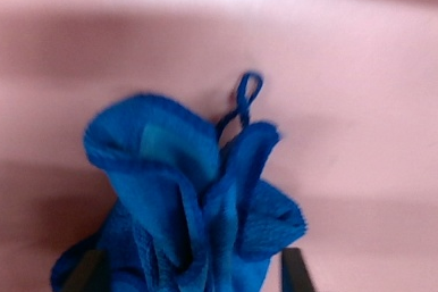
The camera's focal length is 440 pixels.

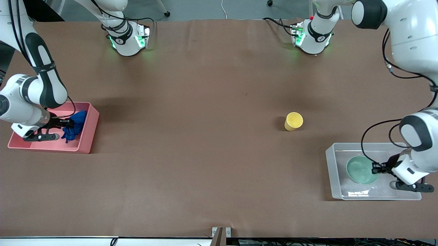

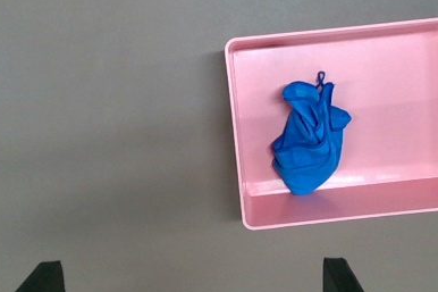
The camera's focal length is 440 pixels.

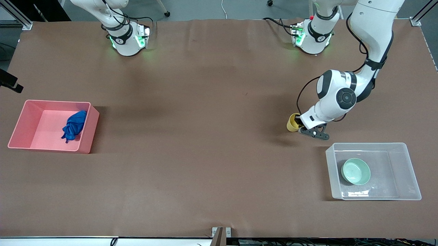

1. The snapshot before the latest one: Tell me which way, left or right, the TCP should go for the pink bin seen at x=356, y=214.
The answer is right.
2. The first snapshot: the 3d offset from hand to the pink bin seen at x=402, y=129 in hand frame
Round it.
To get to the pink bin seen at x=402, y=129: 0.10 metres right, 0.04 metres up and 0.06 metres forward.
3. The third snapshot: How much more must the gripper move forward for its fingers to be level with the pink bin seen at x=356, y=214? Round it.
0.39 metres or so.
